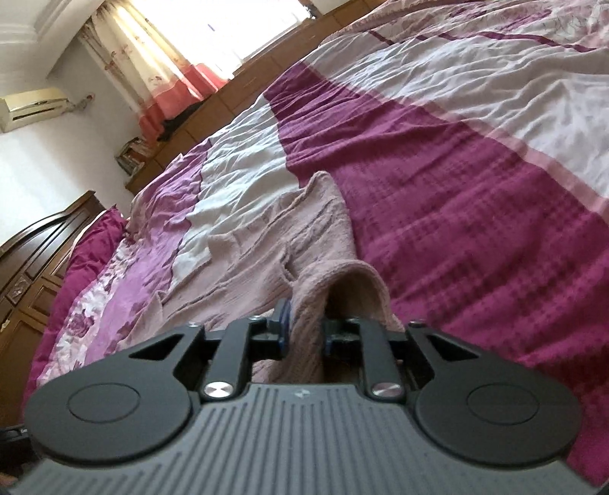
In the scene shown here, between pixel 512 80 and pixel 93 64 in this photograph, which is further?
pixel 93 64

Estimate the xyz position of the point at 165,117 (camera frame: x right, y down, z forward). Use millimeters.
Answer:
(-1215, -1057, 2120)

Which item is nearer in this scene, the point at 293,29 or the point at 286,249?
the point at 286,249

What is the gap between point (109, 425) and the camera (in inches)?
1.44

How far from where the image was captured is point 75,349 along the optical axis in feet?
2.060

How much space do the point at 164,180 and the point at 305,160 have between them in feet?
3.159

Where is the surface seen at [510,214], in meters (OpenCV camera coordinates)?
(0.120, -0.014, 0.132)

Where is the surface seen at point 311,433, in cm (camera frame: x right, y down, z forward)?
(0.1, 3.6, 4.4)

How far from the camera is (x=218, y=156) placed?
2.783ft

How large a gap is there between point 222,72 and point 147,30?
35.32 inches

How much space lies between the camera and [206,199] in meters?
0.654

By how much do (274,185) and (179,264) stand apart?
0.227 meters

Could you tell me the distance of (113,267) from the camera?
1030 mm

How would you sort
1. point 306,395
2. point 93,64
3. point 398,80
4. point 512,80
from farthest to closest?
point 93,64 > point 398,80 > point 512,80 > point 306,395

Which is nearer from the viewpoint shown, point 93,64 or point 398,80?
point 398,80

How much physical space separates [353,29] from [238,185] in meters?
0.661

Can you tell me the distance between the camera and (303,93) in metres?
0.739

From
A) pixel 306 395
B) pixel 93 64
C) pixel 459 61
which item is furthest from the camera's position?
pixel 93 64

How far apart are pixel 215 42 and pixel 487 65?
278.2 centimetres

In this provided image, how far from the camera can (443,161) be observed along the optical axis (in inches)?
8.00

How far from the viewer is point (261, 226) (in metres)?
0.337

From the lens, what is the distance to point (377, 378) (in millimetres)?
60

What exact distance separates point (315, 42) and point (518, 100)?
2.261 meters
